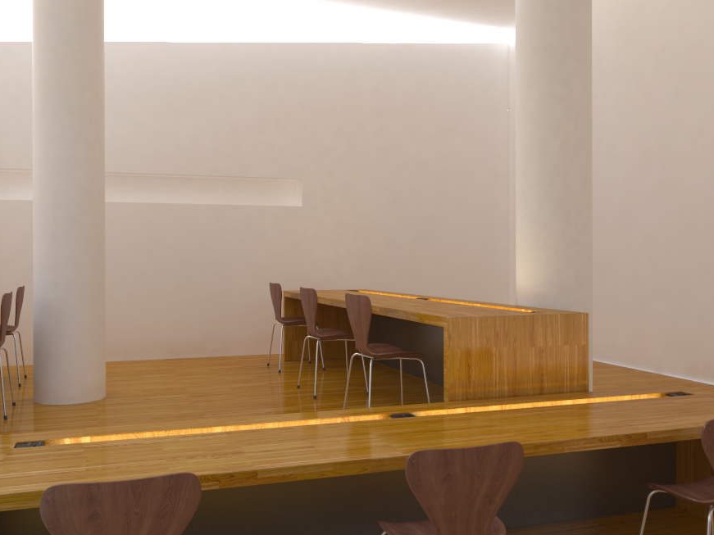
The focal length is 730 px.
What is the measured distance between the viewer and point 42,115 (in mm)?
4395

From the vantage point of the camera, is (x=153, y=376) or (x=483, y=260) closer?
(x=153, y=376)

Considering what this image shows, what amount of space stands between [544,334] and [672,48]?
10.2ft

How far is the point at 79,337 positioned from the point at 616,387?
3530 millimetres

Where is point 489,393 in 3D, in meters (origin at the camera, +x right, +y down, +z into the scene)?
(0.62, 0.58, 3.38)

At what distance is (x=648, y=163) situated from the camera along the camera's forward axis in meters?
5.66

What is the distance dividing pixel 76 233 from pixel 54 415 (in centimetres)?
109

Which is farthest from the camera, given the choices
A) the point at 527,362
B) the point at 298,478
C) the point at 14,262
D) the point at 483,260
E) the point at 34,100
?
the point at 483,260

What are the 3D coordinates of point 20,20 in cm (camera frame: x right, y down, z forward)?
(-286, -210, 614)

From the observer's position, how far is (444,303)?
4361 millimetres

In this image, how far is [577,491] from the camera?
11.4ft

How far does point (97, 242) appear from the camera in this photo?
452 cm

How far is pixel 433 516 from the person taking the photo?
2.14m

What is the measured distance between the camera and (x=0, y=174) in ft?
20.3

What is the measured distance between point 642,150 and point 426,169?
7.17 feet

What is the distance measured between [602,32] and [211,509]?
202 inches

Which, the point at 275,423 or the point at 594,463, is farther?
the point at 594,463

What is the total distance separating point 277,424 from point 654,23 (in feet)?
14.8

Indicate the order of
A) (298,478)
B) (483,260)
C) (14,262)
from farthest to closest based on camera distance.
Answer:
(483,260)
(14,262)
(298,478)

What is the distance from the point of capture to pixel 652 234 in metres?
5.62

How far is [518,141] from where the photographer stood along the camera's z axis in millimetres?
4192

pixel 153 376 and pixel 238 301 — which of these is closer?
pixel 153 376

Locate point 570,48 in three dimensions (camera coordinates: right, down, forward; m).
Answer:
(1.18, -1.21, 4.01)
